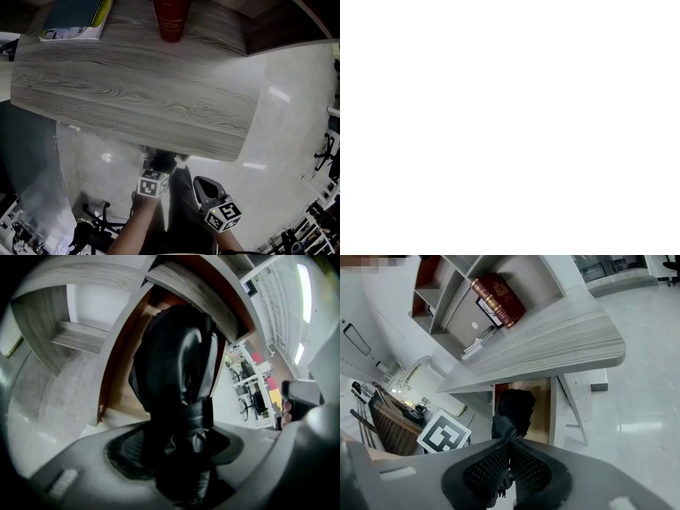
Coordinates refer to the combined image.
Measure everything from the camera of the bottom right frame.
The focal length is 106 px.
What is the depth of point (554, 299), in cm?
30.3
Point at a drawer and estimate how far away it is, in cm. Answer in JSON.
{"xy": [540, 410], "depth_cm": 24.5}
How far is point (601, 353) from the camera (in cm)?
7.8
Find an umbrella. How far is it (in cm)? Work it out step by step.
Pixel: (515, 410)
Edge pixels: (495, 411), (529, 418)
Span in pixels = √((529 - 495)² + (418 - 411)²) = 35 px
True span ≈ 8.1 cm
Distance from the camera = focal length × true span / span in pixels = 106 × 8.1 / 35 = 24.5 cm
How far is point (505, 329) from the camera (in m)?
0.439
